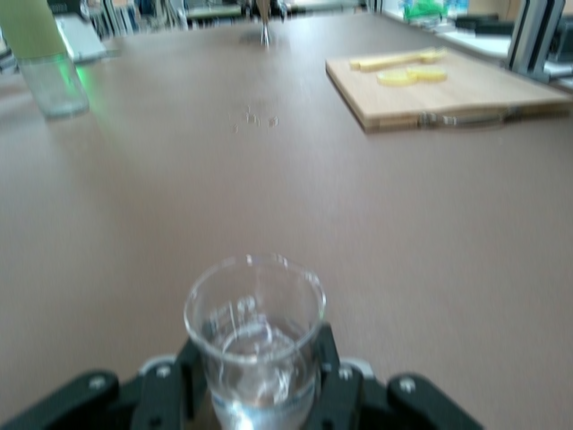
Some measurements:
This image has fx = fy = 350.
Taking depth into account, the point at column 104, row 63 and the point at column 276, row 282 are 1003 mm apart.
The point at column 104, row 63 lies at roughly 934 mm from the camera.
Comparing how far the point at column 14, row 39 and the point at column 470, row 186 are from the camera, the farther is the point at column 14, row 39.
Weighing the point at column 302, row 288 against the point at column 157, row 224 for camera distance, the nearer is the point at column 302, row 288.
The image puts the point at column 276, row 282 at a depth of 187 mm.
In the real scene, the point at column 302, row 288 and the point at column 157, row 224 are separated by 141 mm, point to point.
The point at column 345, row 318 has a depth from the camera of 182 mm.
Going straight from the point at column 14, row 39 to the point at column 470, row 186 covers 599 mm.
